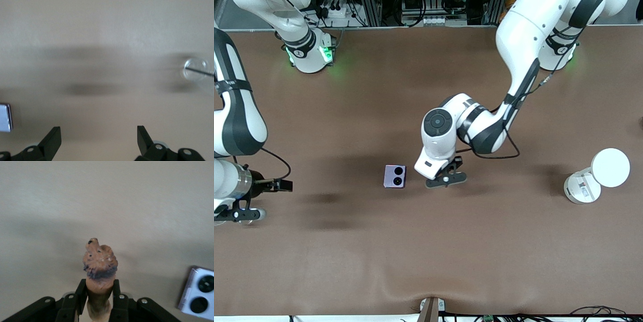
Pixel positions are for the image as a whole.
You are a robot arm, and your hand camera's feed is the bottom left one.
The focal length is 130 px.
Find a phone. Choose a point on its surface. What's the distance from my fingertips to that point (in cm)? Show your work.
Where the fingertips would meet: at (99, 292), depth ≈ 16.4 cm
Phone: at (200, 292), depth ≈ 21.3 cm
Forward = object depth − fingertip depth = 21.3 − 16.4 = 4.9 cm
Right of the fingertips ≈ 16.4 cm
Down from the fingertips ≈ 2.1 cm
Distance = √(forward² + right² + down²) = √(4.9² + 16.4² + 2.1²) = 17.2 cm
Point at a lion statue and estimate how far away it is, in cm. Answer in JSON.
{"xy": [99, 270], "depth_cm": 10.8}
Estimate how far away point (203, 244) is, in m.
0.217
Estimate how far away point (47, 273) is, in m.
0.242
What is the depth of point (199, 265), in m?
0.222
